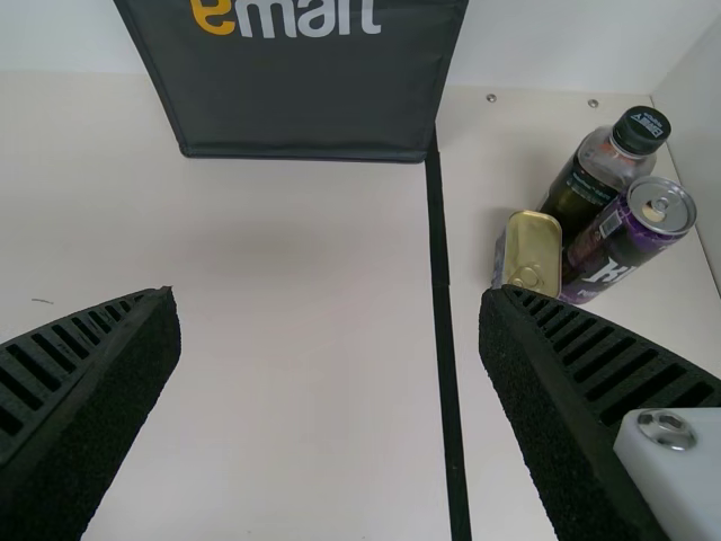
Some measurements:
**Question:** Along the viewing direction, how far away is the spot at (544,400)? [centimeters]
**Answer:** ~7.8 centimeters

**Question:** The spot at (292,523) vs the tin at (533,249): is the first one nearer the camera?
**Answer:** Yes

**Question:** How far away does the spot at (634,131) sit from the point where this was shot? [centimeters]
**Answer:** ~35.9 centimeters

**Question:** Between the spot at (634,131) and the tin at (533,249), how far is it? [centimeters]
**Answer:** ~13.5 centimeters

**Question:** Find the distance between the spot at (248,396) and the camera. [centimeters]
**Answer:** ~41.4 centimeters

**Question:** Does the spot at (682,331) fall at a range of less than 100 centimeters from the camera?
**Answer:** Yes

